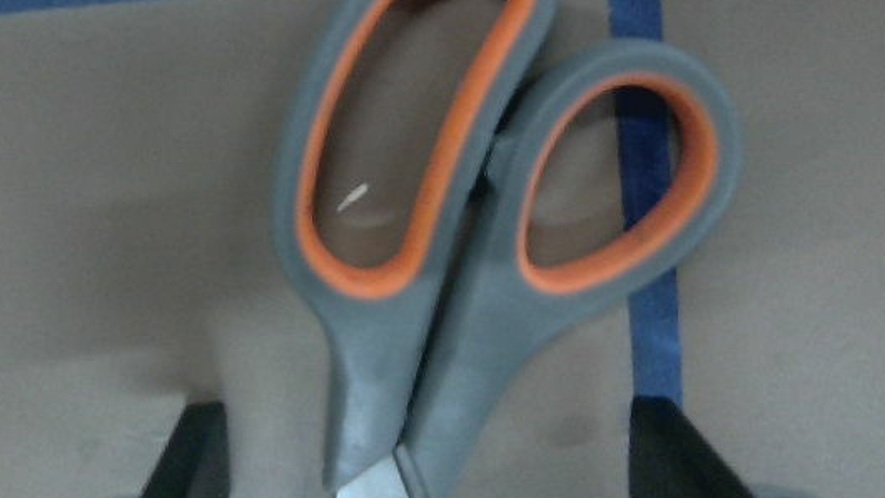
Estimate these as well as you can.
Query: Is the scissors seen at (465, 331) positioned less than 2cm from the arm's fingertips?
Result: No.
